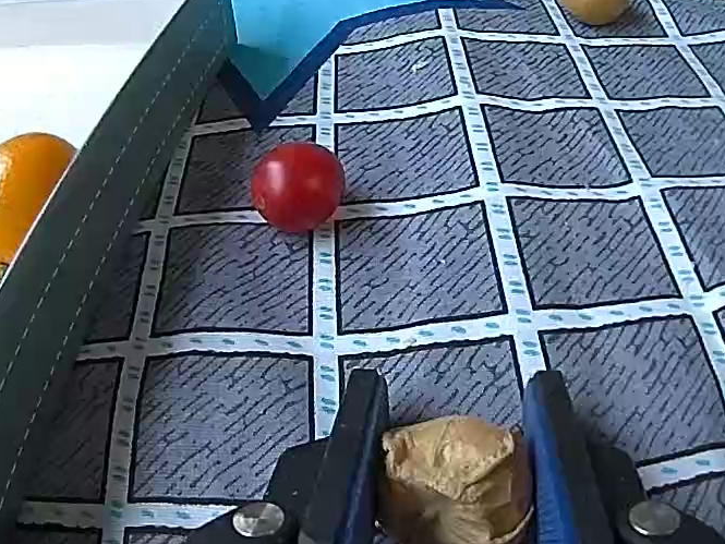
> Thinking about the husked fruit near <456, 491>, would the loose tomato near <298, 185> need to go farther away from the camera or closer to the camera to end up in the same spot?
closer
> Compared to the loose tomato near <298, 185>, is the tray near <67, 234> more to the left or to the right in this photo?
left
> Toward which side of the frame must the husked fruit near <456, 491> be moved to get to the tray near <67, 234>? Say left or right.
left
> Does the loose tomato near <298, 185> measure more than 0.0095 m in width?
yes
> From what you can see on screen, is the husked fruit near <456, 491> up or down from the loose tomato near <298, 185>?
down
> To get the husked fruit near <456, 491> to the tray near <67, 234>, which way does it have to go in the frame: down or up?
up
